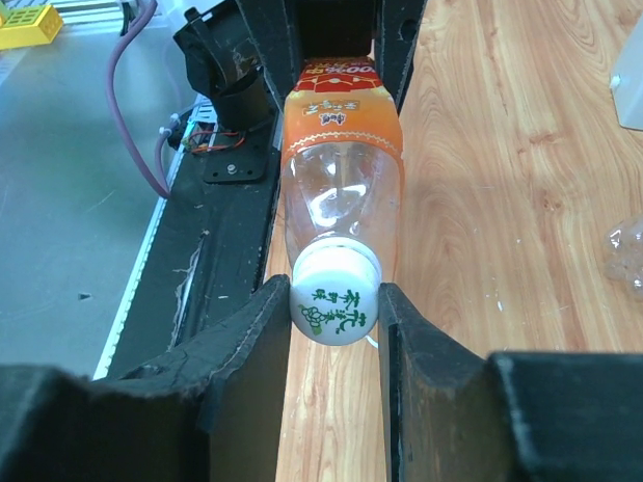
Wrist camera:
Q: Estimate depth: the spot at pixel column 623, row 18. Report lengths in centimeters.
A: 55.3 cm
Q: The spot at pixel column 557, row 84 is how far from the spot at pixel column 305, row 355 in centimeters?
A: 42.5 cm
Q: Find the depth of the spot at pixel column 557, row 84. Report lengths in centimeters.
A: 50.4 cm
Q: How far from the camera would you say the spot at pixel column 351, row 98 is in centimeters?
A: 18.2 cm
